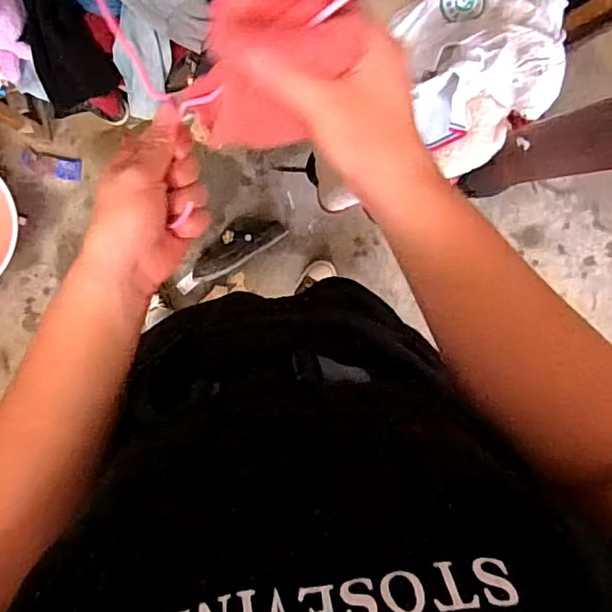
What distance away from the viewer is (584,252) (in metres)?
1.559

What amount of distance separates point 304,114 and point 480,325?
0.181 metres

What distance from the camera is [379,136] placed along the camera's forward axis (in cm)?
34.4

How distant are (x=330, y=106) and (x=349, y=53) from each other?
0.033 m

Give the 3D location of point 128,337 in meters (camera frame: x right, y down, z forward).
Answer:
(-0.131, 0.021, 0.395)

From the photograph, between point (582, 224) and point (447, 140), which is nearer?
point (447, 140)

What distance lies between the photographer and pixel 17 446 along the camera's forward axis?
0.350m

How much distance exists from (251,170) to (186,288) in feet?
1.147

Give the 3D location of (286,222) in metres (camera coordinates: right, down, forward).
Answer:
(-0.058, -0.228, 1.439)

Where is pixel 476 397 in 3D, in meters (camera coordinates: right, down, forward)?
(0.111, 0.058, 0.395)

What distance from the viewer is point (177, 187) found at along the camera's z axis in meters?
0.405

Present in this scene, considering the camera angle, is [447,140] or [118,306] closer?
[118,306]

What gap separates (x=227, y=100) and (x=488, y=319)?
8.80 inches

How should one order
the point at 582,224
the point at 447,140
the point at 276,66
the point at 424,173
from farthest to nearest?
the point at 582,224, the point at 447,140, the point at 424,173, the point at 276,66

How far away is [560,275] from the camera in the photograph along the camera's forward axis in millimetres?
1566

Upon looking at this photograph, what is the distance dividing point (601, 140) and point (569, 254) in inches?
40.43

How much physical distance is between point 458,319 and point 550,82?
0.500 meters

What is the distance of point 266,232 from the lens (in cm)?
143.9

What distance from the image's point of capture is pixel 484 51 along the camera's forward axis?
655 mm

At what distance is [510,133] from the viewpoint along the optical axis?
2.421ft

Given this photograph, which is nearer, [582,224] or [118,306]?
[118,306]

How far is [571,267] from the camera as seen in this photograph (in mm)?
1565

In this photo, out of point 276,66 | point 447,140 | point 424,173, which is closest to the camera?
point 276,66
